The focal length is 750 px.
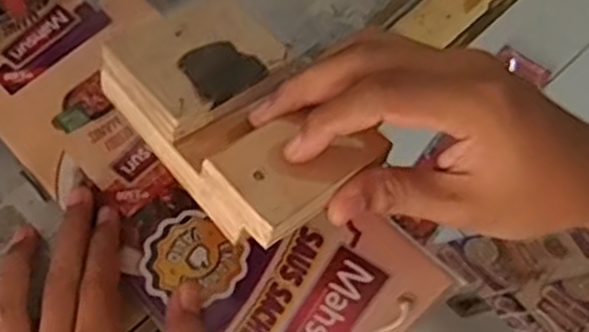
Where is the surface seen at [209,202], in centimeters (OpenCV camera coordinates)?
(-3.9, 1.6, 34.1)

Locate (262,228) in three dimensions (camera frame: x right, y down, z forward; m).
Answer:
(-0.014, 0.026, 0.314)

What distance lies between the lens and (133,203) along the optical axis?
410 mm

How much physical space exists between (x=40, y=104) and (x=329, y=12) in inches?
7.29

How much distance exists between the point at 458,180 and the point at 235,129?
10.4 cm

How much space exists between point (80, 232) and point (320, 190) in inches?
5.24

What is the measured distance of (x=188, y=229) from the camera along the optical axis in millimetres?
403

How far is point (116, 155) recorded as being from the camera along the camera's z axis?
42.1 centimetres

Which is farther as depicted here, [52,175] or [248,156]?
[52,175]

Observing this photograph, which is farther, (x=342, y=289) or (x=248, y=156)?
(x=342, y=289)

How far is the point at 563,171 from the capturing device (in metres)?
0.330

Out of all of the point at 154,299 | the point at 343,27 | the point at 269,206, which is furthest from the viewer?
the point at 343,27

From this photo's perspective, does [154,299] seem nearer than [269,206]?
No

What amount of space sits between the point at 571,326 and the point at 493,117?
3.298 feet

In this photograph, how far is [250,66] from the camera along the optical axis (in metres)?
0.358

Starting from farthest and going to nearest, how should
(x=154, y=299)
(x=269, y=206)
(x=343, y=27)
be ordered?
(x=343, y=27) → (x=154, y=299) → (x=269, y=206)

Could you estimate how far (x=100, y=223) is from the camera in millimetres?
388

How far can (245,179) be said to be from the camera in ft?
1.058

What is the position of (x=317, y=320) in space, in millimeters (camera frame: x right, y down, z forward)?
(11, 77, 384)

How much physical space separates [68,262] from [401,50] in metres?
0.190

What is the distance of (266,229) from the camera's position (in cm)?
31.3

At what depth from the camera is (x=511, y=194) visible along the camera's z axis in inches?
13.21

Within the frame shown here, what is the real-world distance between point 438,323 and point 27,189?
33.6cm
